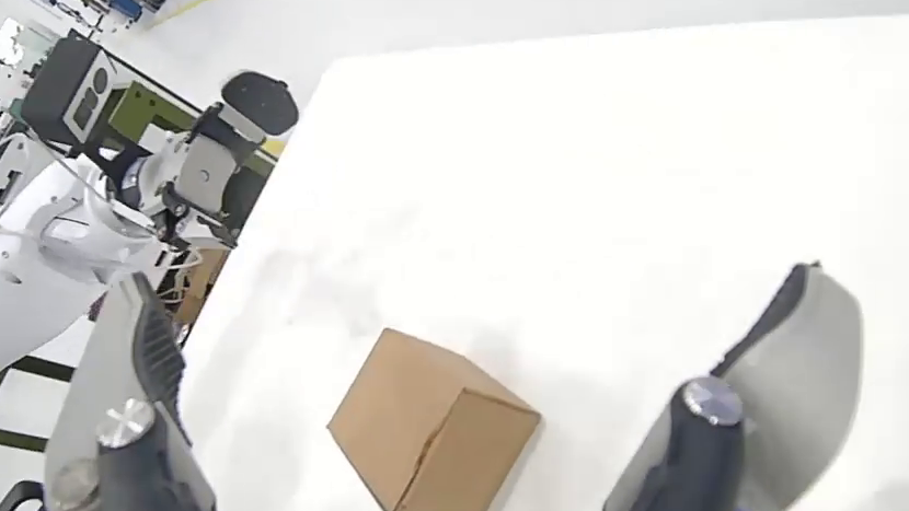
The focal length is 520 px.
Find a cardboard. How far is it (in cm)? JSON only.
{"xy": [433, 433], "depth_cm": 28.4}
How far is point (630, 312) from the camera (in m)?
0.324
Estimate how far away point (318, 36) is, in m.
2.624
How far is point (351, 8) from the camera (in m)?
2.497
